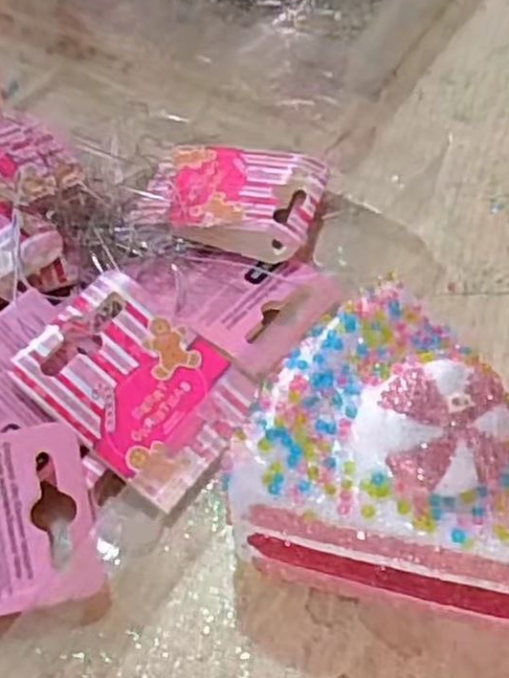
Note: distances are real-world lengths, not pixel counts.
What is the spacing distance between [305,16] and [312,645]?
24.1 centimetres

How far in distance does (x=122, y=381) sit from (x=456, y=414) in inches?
3.79

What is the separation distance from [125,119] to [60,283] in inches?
3.27

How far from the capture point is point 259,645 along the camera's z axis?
180mm

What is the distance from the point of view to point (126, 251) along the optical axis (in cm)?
24.1

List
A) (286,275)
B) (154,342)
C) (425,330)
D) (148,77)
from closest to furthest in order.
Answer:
(425,330) → (154,342) → (286,275) → (148,77)

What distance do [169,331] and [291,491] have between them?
0.078 metres

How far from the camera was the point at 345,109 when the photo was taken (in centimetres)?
29.4

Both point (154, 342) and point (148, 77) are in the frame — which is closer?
point (154, 342)

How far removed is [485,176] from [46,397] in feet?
0.557

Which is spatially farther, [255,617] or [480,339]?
[480,339]

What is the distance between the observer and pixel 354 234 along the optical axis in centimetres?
25.8

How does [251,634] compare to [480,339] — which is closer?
[251,634]

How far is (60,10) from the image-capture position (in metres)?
0.320

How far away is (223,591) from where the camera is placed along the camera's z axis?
0.617 feet

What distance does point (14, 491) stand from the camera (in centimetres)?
18.4

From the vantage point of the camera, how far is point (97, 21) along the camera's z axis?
32.3 centimetres

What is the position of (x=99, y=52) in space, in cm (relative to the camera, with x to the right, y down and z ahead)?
(-6.3, -11.5, 31.9)

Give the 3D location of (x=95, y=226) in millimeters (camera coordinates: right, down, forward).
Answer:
(-51, -36, 245)

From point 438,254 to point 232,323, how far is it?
75mm

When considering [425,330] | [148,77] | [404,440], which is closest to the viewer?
[404,440]

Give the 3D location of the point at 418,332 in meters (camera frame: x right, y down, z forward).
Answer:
(0.037, -0.001, 0.174)

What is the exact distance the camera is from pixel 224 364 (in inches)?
8.49
